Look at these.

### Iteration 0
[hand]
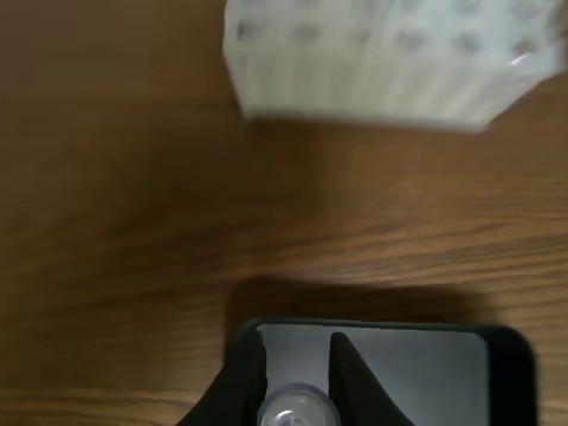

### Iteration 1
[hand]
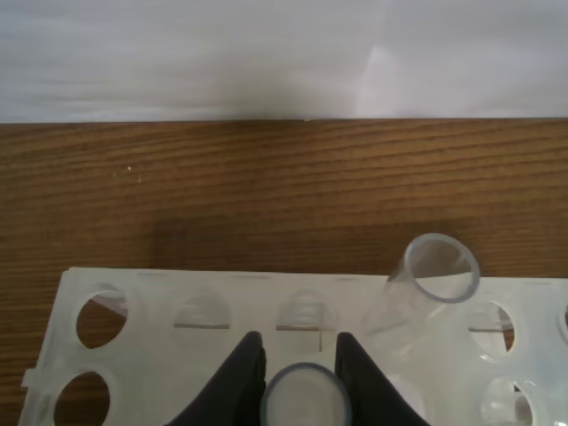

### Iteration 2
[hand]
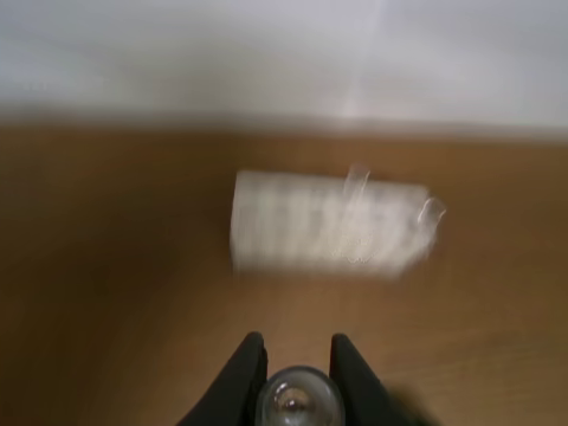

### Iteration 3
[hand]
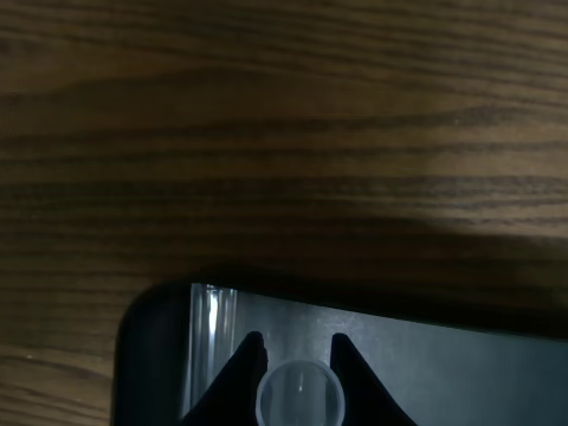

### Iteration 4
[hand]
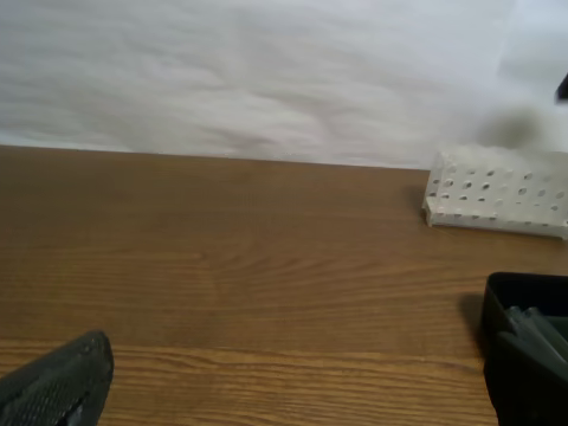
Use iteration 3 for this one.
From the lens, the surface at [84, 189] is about 15.1 cm away.
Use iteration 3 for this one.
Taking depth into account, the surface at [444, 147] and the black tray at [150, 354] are 13.8 cm apart.
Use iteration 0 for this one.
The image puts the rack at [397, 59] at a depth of 21.5 cm.
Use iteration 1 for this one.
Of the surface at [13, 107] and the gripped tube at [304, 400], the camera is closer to the gripped tube at [304, 400].
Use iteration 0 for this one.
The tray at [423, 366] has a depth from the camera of 25.5 cm.
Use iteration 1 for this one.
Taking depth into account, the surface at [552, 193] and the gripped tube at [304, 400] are 24.1 cm apart.
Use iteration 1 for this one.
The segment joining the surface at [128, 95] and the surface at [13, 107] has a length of 7.7 cm.
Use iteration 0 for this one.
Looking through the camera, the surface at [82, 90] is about 30.2 cm away.
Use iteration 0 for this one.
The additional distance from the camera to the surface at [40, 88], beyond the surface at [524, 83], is 8.6 cm.
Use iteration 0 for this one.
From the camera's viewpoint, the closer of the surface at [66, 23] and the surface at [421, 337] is the surface at [421, 337].
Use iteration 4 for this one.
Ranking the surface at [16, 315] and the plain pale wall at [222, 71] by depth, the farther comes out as the plain pale wall at [222, 71].
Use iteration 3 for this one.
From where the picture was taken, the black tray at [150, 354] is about 15.1 cm away.
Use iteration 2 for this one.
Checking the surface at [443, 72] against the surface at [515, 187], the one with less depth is the surface at [443, 72].
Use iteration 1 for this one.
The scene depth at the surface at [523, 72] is 22.7 cm.
